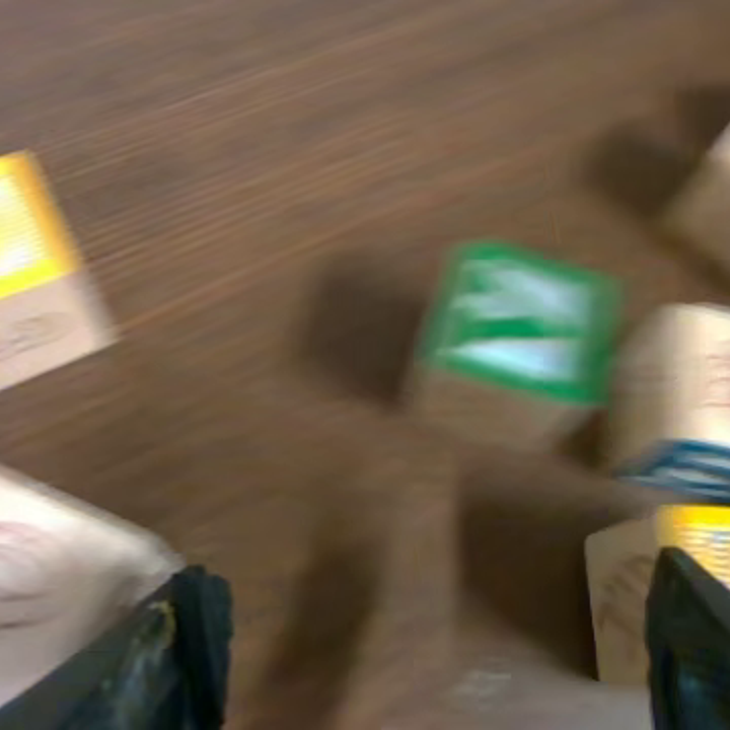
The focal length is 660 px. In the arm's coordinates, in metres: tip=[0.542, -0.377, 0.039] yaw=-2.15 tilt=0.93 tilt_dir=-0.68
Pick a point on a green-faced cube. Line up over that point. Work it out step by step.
Green-faced cube: at (516, 353)
Going straight down, the gripper lands at: (382, 624)
Error right in the image ~ 0.020 m
Error up in the image ~ 0.046 m
Image right, in the arm's axes = (cos(yaw), sin(yaw)) = (cos(-2.15), sin(-2.15)) = (-0.547, -0.837)
Image up, in the arm's axes = (-sin(yaw), cos(yaw)) = (0.837, -0.547)
Move = error right * image right + error up * image up = 0.020 * (-0.547, -0.837) + 0.046 * (0.837, -0.547) = (0.028, -0.042) m
New position = tip + move = (0.542, -0.377) + (0.028, -0.042) = (0.570, -0.419) m
Distance to move = sqrt(0.028**2 + (-0.042)**2) = 0.050 m
Already lined up (within 0.02 m)? 0.050 >= 0.02, so no
